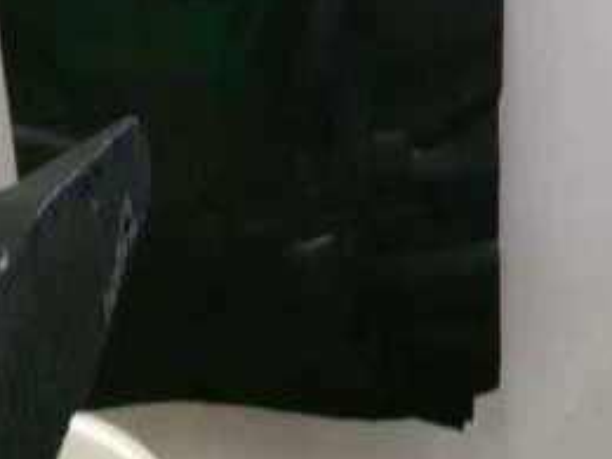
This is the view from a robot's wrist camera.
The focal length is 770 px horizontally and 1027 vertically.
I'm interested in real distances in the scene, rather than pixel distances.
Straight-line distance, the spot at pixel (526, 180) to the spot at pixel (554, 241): 4 cm.
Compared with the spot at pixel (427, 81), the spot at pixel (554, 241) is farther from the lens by 7 cm.
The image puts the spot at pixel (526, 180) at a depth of 49 cm.
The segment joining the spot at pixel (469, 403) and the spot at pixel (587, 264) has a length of 11 cm.
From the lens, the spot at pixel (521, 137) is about 48 cm away.
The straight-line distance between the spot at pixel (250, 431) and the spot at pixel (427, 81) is 24 cm.
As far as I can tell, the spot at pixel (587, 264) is 50 cm from the camera.
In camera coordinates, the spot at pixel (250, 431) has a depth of 57 cm.
